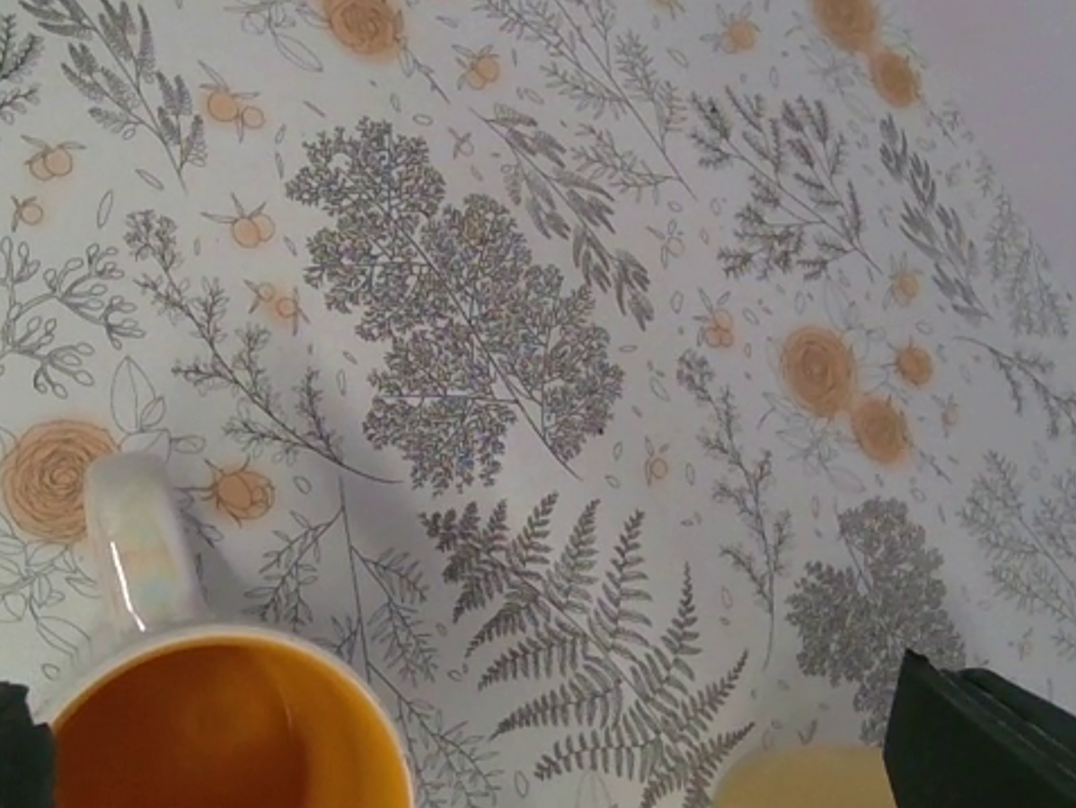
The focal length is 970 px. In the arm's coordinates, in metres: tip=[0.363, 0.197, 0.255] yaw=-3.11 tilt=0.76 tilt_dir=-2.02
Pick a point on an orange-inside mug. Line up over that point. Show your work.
Orange-inside mug: pixel (231, 768)
Spot straight below the gripper: (208, 645)
Offset right in the picture ≈ 0.009 m
Offset up in the picture ≈ -0.037 m
Picture right, in the arm's axes = (cos(yaw), sin(yaw)) = (cos(-3.11), sin(-3.11)) = (-1.000, -0.032)
Picture up, in the arm's axes = (-sin(yaw), cos(yaw)) = (0.032, -1.000)
Move = offset right · picture right + offset up · picture up = 0.009 · (-1.000, -0.032) + (-0.037) · (0.032, -1.000) = (-0.010, 0.037) m
New position = tip + move = (0.363, 0.197) + (-0.010, 0.037) = (0.353, 0.234) m
Distance to move = √((-0.010)² + 0.037²) = 0.038 m
Lined up before moving (within 0.02 m)? 0.038 ≥ 0.02, so no
